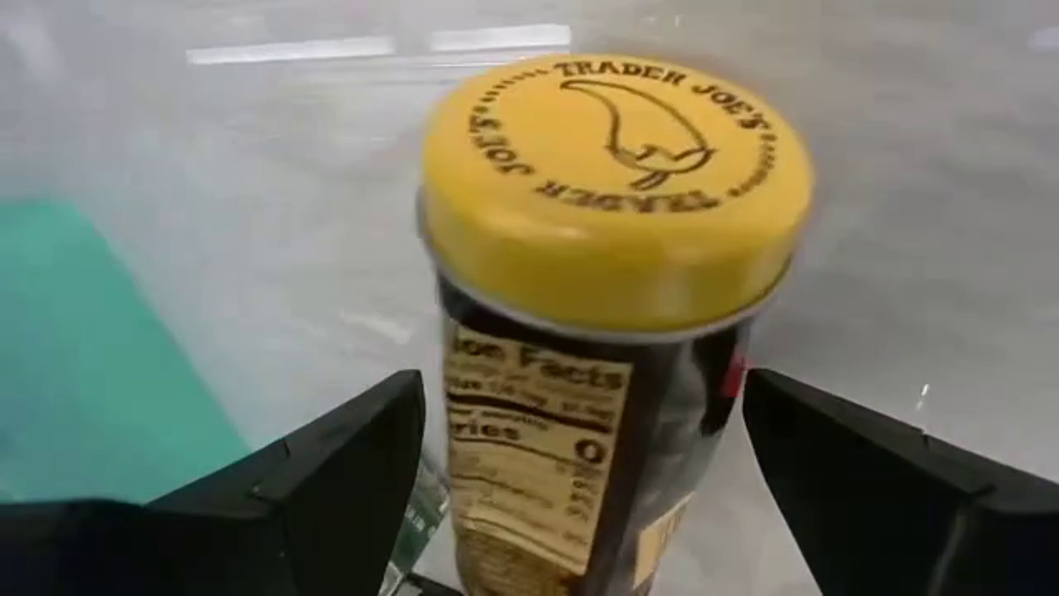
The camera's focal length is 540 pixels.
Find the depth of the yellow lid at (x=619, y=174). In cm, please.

6.4 cm

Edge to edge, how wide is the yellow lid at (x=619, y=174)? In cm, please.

4.6 cm

